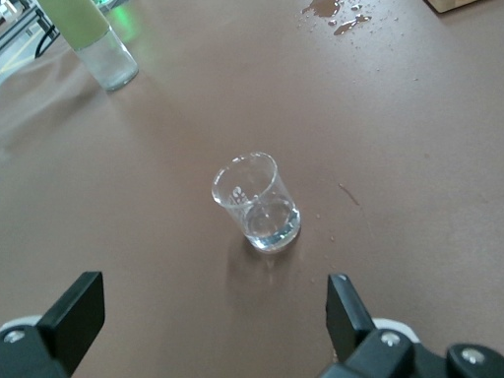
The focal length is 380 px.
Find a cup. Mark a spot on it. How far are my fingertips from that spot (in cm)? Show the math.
Where the fingertips would meet: pixel (218, 282), depth ≈ 16.4 cm
Cup: pixel (251, 210), depth ≈ 25.2 cm
Forward = object depth - fingertip depth = 25.2 - 16.4 = 8.8 cm
Right of the fingertips ≈ 1.6 cm
Down from the fingertips ≈ -1.6 cm
Total distance = √(forward² + right² + down²) = √(8.8² + 1.6² + (-1.6)²) = 9.1 cm
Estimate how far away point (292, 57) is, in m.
0.473
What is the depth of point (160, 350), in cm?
26.3
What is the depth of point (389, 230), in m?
0.257
